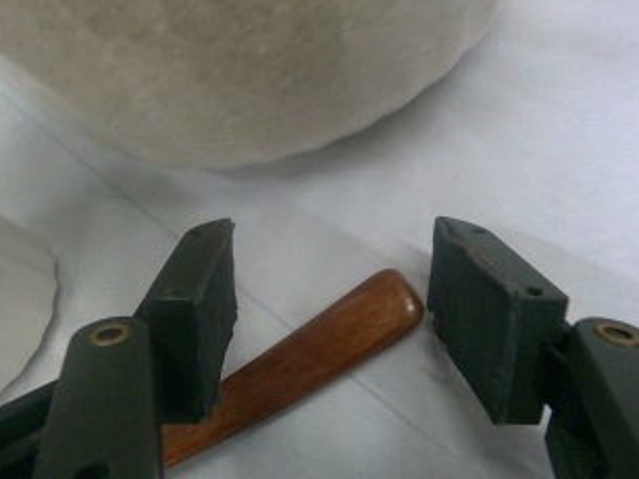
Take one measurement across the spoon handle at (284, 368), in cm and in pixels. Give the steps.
Real size ≈ 1.4 cm
Opposite edges: (270, 349), (304, 397)
Size in pixels = √((304 - 270)² + (397 - 349)²) = 59 px
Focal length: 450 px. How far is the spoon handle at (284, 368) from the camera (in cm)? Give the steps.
Distance from the camera = focal length · real size / size in pixels = 450 · 1.4 / 59 = 10.7 cm
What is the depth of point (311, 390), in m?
0.108
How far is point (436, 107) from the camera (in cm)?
13.5
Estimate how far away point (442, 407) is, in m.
0.101
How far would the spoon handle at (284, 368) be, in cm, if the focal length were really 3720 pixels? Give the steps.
Distance from the camera = focal length · real size / size in pixels = 3720 · 1.4 / 59 = 88.3 cm
